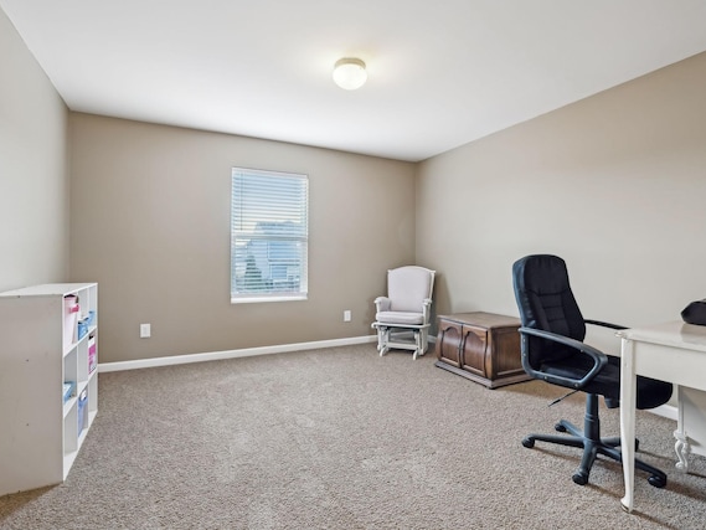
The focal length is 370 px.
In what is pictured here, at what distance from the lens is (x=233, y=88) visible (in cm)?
285

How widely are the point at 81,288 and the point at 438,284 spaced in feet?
12.0

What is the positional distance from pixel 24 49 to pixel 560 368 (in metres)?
3.66

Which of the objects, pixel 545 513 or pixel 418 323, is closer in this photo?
pixel 545 513

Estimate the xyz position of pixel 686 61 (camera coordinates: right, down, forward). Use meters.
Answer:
(2.18, -1.33, 2.45)

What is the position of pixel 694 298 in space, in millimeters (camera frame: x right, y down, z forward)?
(2206, 216, 2429)

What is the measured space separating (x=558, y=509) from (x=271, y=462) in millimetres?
1369

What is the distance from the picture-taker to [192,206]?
373cm

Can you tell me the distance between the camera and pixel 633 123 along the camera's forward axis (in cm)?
274

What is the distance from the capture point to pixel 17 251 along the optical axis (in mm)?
2187

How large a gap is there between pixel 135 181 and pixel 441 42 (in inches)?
116

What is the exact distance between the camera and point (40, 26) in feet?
6.86

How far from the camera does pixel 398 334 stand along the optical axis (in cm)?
461

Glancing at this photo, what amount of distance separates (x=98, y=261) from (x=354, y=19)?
9.92 feet

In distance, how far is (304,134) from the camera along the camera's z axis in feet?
12.8

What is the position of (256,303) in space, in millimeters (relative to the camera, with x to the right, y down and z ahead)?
(-1072, 422, 4042)

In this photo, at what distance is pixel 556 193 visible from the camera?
327 cm

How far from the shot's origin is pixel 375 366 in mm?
3666

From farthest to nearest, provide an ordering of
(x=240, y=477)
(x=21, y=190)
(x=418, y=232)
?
(x=418, y=232) > (x=21, y=190) > (x=240, y=477)

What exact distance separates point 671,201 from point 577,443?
1769mm

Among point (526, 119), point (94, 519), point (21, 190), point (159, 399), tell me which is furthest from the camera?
point (526, 119)

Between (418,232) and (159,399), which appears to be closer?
(159,399)

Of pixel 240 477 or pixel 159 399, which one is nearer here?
pixel 240 477
